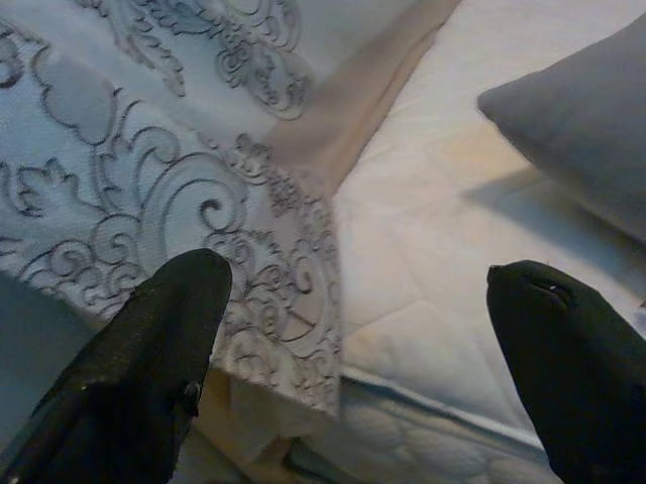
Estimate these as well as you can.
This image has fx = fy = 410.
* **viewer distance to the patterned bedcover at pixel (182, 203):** 20.9 cm.
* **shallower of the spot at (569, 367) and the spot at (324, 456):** The spot at (569, 367).
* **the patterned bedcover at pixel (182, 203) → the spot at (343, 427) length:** 28.5 cm.
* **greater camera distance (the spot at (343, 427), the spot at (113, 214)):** The spot at (343, 427).
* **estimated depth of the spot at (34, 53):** 18.0 cm.
